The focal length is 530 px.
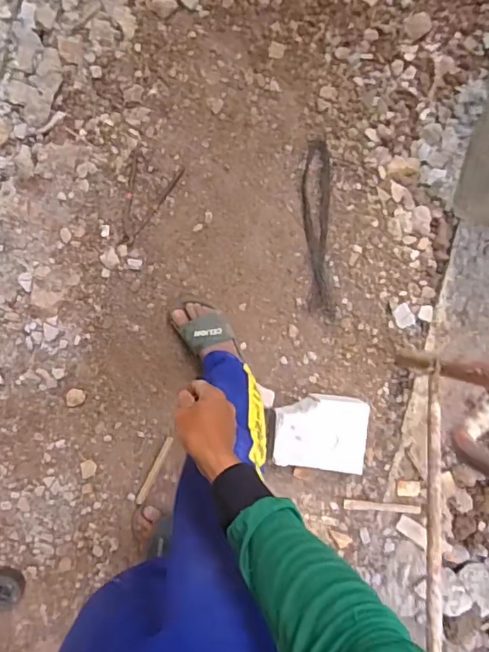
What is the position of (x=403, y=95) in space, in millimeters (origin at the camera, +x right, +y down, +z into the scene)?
(372, -544, 1266)

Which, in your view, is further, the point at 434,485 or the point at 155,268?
the point at 155,268

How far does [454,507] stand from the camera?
126.8 cm

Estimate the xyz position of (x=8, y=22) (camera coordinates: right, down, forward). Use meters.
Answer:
(-0.551, -0.707, 1.177)

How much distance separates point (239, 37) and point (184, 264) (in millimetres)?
556

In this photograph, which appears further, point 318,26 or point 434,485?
point 318,26

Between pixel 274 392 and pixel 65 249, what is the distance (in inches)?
23.81

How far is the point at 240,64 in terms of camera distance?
1.245 m

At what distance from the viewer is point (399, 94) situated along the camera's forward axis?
4.148 ft

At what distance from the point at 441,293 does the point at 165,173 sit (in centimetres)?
71.0

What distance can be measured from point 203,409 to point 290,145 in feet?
2.829

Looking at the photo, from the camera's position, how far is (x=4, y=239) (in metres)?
1.212

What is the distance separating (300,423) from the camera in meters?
1.175

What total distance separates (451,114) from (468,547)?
1008 mm

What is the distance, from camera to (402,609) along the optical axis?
49.17 inches

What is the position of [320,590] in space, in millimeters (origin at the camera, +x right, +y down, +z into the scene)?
(58, 208, 421)

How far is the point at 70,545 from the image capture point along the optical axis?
125.5 centimetres

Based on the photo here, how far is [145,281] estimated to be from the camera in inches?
48.70

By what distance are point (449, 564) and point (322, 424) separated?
0.470 metres

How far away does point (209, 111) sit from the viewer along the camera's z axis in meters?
1.238

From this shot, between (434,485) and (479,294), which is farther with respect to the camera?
(479,294)
